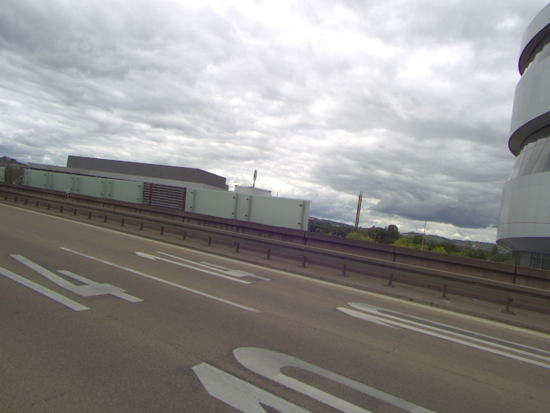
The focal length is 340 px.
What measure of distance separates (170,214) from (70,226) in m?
3.72

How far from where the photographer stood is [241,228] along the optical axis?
13.0 metres

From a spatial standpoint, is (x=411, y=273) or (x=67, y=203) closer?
(x=411, y=273)

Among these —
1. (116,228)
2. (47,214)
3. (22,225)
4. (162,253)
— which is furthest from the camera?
(47,214)

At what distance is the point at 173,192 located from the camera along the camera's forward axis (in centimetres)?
1540

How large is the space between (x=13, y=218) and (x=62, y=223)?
1566 mm

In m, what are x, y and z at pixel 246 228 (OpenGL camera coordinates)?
(-1.08, -0.79, -12.92)

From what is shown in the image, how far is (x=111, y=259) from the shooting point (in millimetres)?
7970

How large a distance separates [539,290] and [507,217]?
1747 inches

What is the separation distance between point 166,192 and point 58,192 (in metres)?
8.98

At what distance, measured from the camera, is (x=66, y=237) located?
1051 centimetres

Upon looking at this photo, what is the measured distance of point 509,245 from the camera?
45.5 m

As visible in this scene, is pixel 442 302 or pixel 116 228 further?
pixel 116 228

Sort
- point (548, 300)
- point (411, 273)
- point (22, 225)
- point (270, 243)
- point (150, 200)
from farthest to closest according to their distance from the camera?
point (150, 200), point (22, 225), point (270, 243), point (411, 273), point (548, 300)

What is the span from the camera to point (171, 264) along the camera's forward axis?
8.40 meters

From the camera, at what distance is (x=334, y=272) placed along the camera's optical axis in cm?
991

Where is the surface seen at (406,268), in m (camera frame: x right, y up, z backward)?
(3.31, -1.50, -8.31)

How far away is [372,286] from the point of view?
8.36m

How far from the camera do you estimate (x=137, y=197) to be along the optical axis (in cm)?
1669

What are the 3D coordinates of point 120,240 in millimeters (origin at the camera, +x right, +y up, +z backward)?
(-5132, -1088, -11520)

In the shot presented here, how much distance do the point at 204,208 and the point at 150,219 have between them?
2.15m

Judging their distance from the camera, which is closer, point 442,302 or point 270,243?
point 442,302

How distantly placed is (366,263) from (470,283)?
2.49 metres
